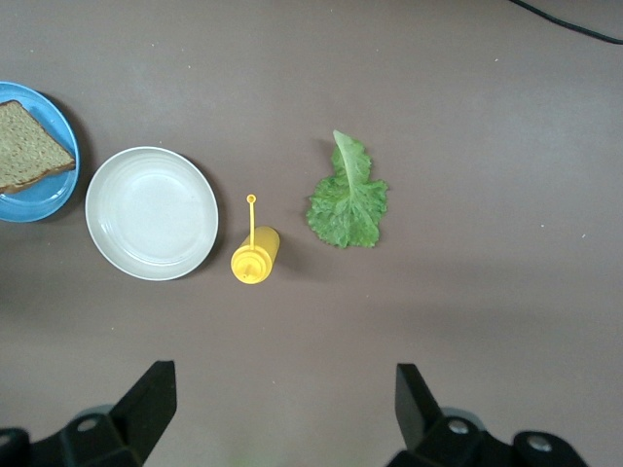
As seen from the camera, a string stretched from the gripper to the leaf would run in which direction, right or left?
A: left B: right
B: right
If sunlight bounced off a mirror at the leaf and landed on the yellow squeeze bottle at (254, 258), which way in the frame would the reflected light travel, right or left?
A: right B: left
B: left
Turn this photo upside down. Is the yellow squeeze bottle at (254, 258) then to the left or right of the gripper?
A: left B: right
B: right
